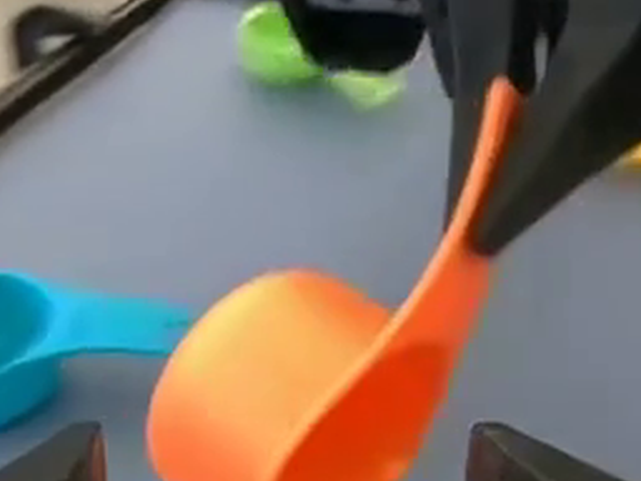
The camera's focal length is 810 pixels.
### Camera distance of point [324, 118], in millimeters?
527

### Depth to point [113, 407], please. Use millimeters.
341

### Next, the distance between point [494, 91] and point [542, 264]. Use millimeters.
230

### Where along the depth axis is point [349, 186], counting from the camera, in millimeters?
469

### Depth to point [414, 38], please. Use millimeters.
269

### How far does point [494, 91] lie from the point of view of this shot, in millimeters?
199

